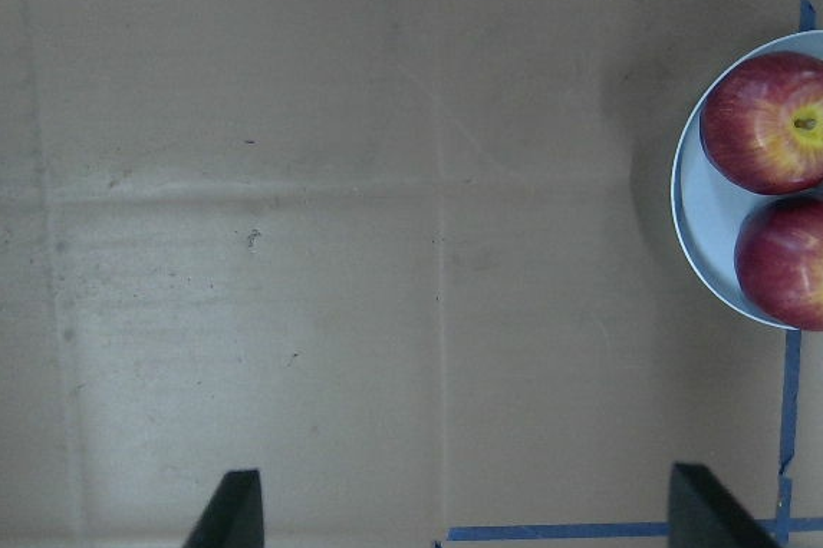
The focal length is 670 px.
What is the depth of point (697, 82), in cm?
41.4
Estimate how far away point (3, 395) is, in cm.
44.1
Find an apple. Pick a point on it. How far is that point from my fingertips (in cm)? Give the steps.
Where the fingertips would meet: at (461, 482), depth ≈ 16.0 cm
Apple: at (780, 119), depth ≈ 34.9 cm
Forward = object depth − fingertip depth = 34.9 − 16.0 = 18.9 cm
Right of the fingertips ≈ 18.1 cm
Down from the fingertips ≈ -12.2 cm
Total distance = √(forward² + right² + down²) = √(18.9² + 18.1² + (-12.2)²) = 28.9 cm
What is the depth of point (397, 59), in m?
0.413
